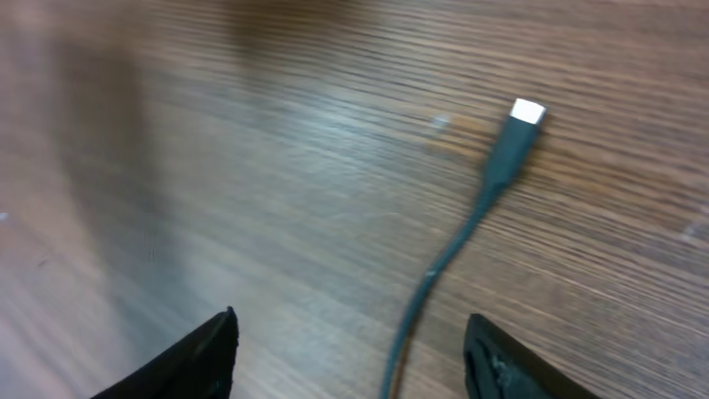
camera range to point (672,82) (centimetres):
11.2
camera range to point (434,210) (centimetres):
14.5
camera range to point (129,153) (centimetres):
22.2
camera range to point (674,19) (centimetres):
11.2
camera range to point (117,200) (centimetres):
22.8
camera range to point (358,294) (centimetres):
16.1
